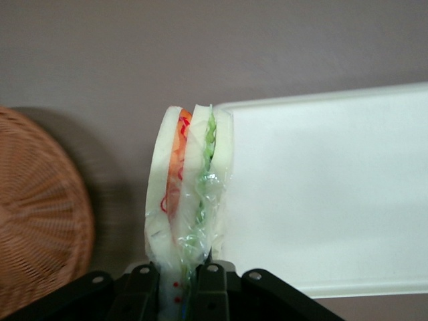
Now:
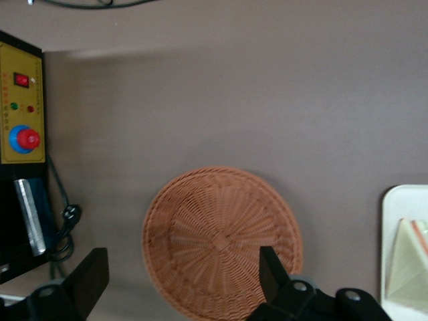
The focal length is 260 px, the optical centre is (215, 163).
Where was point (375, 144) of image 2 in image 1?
[184, 55]
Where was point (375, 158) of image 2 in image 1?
[186, 76]
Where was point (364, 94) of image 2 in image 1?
out of view
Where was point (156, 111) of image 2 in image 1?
out of view
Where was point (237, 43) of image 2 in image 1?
out of view
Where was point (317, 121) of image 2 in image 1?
[107, 27]
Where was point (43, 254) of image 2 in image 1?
out of view
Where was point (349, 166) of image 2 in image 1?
[155, 90]
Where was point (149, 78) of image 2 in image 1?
out of view
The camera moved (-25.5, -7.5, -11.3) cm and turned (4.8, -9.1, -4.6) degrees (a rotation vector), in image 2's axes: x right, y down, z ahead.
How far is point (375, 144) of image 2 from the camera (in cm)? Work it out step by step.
Same point in image 1: (184, 55)
Lens distortion: small
Corrected for the turn = (184, 55) rotated by (-4.8, 9.1, 4.6) degrees = (233, 80)
Shift in x = 233 - 375 = -142 px
Pixels from centre = 233 - 215 = 18 px
Depth = (focal length * move right - pixels from centre * move ahead) / shift = (260 * (-25.5) - 18 * (-11.3)) / (-142) = (-6630 - (-203.4)) / (-142) = -6426.6 / (-142) = 45.3 cm
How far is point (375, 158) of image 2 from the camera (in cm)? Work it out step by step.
Same point in image 1: (186, 76)
Lens distortion: small
Corrected for the turn = (186, 76) rotated by (-4.8, 9.1, 4.6) degrees = (234, 100)
Shift in x = 234 - 375 = -141 px
Pixels from centre = 234 - 215 = 19 px
Depth = (focal length * move right - pixels from centre * move ahead) / shift = (260 * (-25.5) - 19 * (-11.3)) / (-141) = (-6630 - (-214.7)) / (-141) = -6415.3 / (-141) = 45.5 cm
